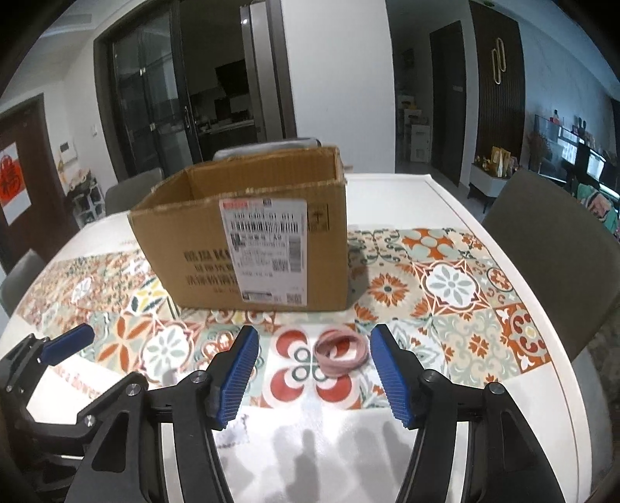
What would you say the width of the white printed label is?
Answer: approx. 2.8 in
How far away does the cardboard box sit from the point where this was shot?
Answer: approx. 7.1 in
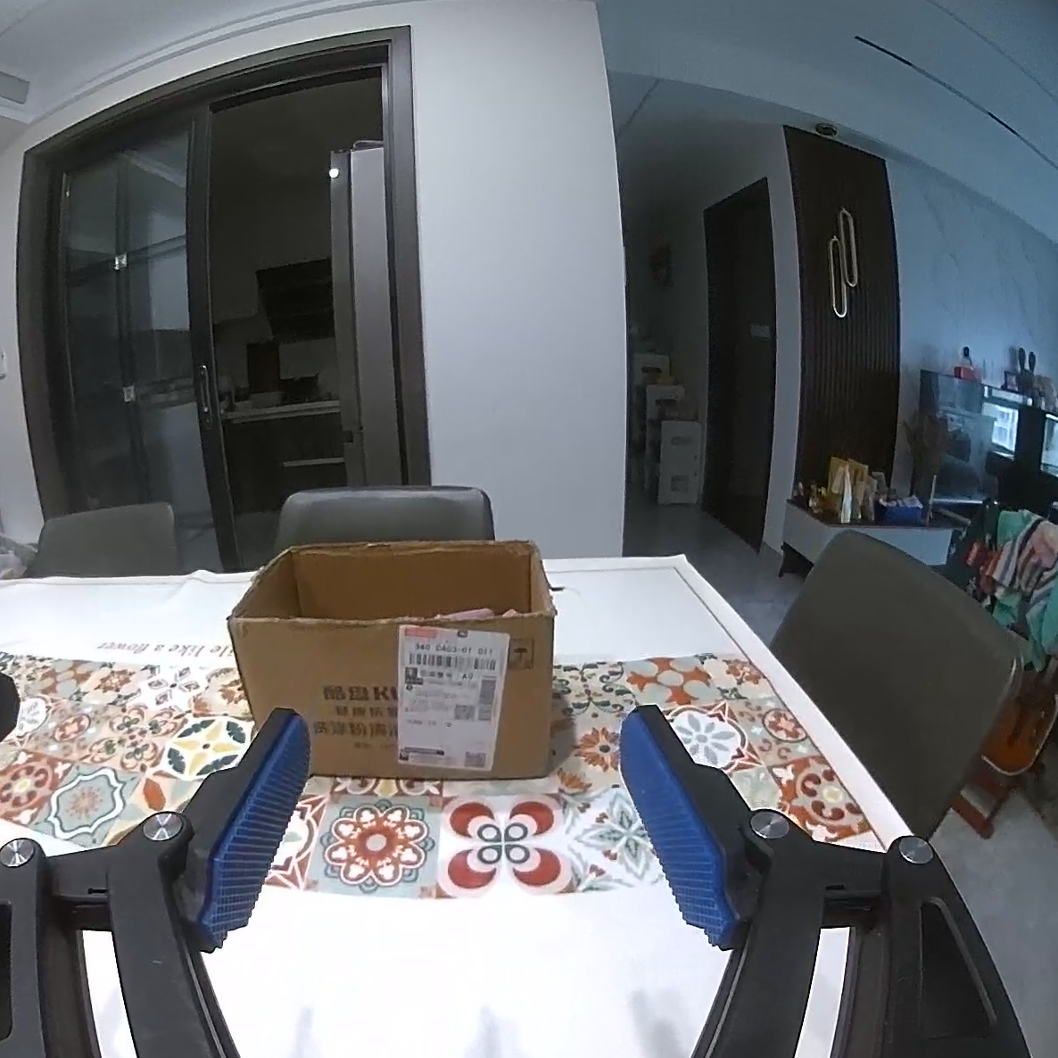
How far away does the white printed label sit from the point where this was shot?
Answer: approx. 14.5 in
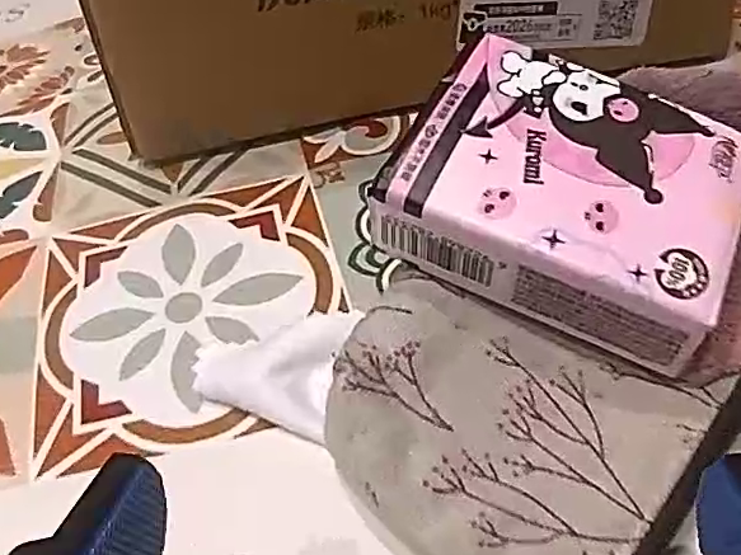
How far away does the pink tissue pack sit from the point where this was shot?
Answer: approx. 5.9 in
